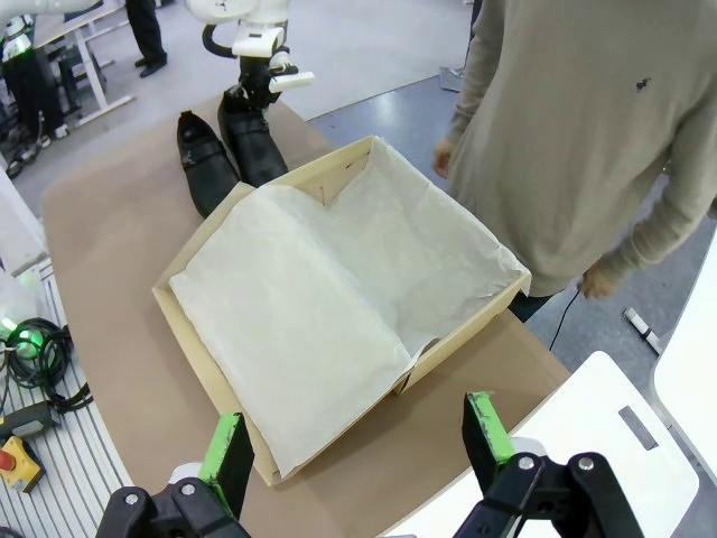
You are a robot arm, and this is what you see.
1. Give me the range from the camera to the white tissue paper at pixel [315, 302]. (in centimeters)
47.7
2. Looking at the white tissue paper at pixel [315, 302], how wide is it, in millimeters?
398
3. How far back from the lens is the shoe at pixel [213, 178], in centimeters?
64.9
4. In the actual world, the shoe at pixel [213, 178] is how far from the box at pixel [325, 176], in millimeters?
199
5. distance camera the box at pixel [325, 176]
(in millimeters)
618
